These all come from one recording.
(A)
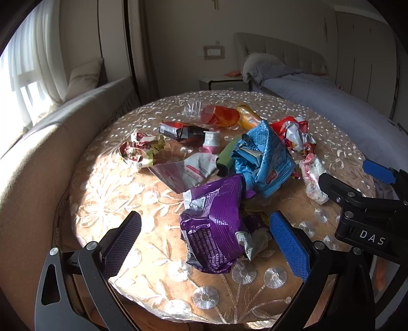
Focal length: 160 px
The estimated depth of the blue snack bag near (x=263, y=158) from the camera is 16.8 centimeters.
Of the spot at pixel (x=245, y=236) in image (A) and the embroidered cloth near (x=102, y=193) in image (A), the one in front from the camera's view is the spot at pixel (x=245, y=236) in image (A).
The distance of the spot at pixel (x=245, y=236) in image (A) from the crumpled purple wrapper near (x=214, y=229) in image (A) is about 2.2 centimeters.
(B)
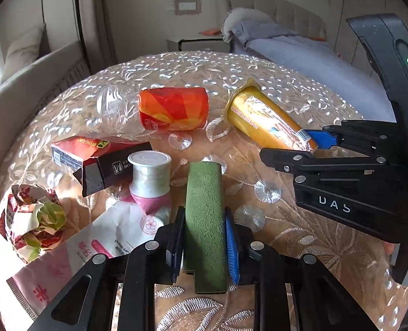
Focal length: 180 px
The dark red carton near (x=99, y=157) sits 9.9 centimeters from the camera.
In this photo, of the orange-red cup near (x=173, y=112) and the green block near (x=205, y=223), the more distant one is the orange-red cup.
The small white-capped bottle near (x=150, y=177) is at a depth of 10.9 centimeters.
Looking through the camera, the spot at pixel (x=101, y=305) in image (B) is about 4.1 centimeters away.
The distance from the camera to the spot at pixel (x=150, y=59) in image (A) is 133.3 centimeters.
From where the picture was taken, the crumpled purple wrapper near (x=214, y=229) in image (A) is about 10.1 centimeters away.
